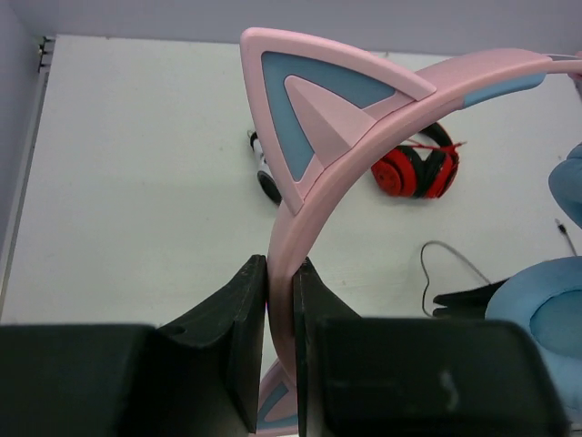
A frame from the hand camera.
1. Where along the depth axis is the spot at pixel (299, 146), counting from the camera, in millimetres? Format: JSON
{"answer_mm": 105}
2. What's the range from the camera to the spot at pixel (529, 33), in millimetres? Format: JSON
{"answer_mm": 727}
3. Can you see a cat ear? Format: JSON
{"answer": true}
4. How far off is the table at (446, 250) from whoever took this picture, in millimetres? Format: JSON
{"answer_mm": 616}
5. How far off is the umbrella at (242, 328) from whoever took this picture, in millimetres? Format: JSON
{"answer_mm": null}
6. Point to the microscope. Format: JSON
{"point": null}
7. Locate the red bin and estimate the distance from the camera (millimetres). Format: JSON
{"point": null, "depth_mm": null}
